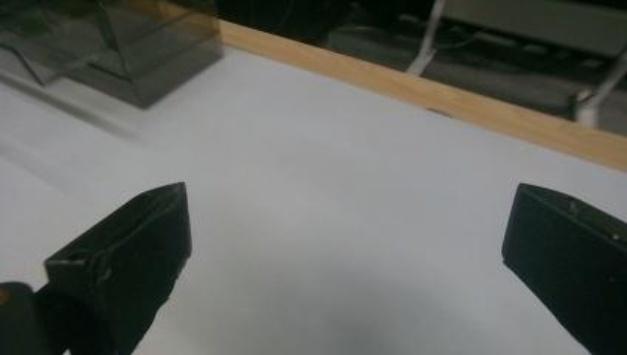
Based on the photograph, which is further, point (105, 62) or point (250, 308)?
point (105, 62)

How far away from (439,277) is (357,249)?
0.062 meters

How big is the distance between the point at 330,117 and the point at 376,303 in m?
0.197

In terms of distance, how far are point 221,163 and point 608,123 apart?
5.512 feet

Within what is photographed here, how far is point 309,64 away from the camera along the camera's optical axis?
17.81 inches

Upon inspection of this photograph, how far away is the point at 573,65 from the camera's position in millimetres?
1652

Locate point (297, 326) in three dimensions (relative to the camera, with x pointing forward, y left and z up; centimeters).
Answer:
(20.3, 1.0, -9.4)

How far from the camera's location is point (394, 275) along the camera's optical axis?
0.229 metres

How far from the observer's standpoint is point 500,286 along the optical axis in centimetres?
22.7

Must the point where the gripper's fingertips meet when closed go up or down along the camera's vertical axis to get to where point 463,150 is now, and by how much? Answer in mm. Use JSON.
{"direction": "up", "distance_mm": 34}

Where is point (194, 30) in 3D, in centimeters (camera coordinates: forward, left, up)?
(35.3, 13.1, 16.2)

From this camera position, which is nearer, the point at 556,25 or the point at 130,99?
the point at 130,99

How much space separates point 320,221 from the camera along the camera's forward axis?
0.256m

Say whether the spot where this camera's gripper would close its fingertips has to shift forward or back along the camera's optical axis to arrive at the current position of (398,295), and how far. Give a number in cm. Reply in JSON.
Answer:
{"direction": "forward", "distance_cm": 10.7}

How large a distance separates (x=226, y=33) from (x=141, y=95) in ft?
0.765

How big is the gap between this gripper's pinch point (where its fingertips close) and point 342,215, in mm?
151

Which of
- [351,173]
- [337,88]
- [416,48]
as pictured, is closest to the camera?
[351,173]

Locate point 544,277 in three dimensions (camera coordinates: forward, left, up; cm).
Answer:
(7.6, -5.6, -2.4)

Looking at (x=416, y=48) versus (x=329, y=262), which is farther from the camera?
(x=416, y=48)

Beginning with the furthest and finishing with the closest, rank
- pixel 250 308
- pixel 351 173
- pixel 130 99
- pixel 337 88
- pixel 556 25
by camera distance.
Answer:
pixel 556 25, pixel 337 88, pixel 130 99, pixel 351 173, pixel 250 308

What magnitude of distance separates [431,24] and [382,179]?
1462 millimetres

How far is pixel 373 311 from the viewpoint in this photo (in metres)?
0.211

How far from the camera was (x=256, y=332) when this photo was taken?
20.0 cm

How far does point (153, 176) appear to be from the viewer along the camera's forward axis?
0.278m

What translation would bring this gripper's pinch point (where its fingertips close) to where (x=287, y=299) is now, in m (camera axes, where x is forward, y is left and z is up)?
(0.102, 0.026, -0.075)

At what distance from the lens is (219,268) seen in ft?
0.741

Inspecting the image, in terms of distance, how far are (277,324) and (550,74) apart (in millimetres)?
1938
